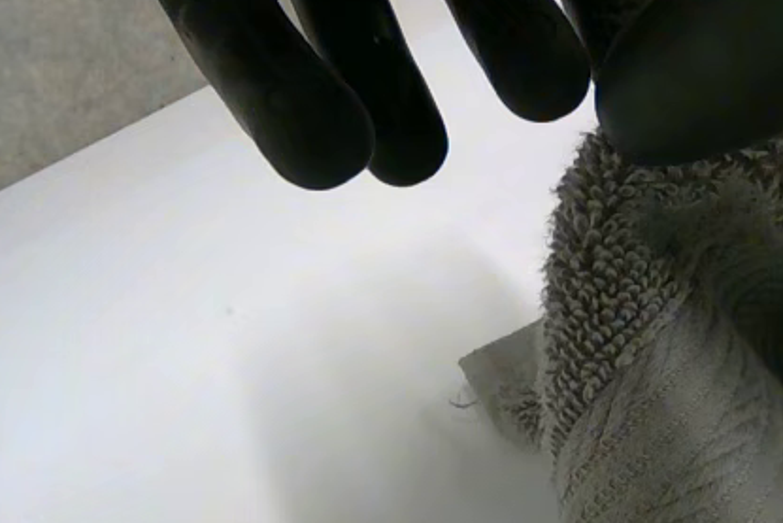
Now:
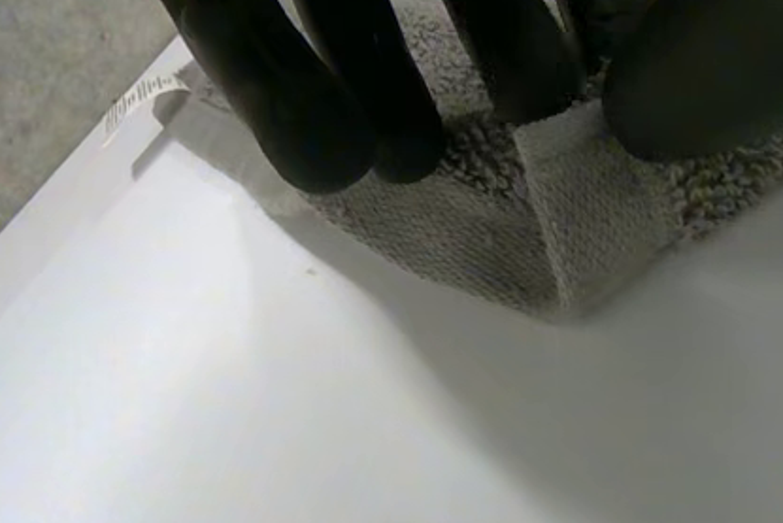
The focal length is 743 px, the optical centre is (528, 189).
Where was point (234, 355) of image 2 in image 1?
[170, 342]
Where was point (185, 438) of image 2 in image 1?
[125, 377]
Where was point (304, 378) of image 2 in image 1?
[201, 369]
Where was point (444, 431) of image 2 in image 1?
[250, 419]
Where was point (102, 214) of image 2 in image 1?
[122, 203]
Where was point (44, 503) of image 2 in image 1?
[26, 383]
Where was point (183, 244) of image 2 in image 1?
[168, 257]
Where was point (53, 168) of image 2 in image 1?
[95, 139]
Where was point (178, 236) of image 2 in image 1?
[166, 249]
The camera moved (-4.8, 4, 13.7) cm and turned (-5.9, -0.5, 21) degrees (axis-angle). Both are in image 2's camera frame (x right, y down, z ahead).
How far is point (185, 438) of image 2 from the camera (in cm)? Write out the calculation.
Same point in image 1: (125, 377)
Lens distortion: small
Without the rotation = (125, 377) rotated by (5.9, 0.5, -21) degrees = (222, 424)
Shift in x = 222 − 185 = 37 px
Pixels from centre = 222 − 528 = -306 px
Depth = (focal length × move right − pixels from centre × move ahead) ÷ shift = (743 × (-4.8) − (-306) × 13.7) ÷ 37 = (-3566.4 − (-4192.2)) ÷ 37 = 625.8 ÷ 37 = 16.9 cm
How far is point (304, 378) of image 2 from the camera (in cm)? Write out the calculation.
Same point in image 1: (201, 369)
Lens distortion: small
Without the rotation = (201, 369) rotated by (5.9, 0.5, -21) degrees = (287, 391)
Shift in x = 287 − 304 = -17 px
Pixels from centre = 287 − 528 = -241 px
Depth = (focal length × move right − pixels from centre × move ahead) ÷ shift = (743 × (-4.8) − (-241) × 13.7) ÷ (-17) = (-3566.4 − (-3301.7)) ÷ (-17) = -264.7 ÷ (-17) = 15.6 cm
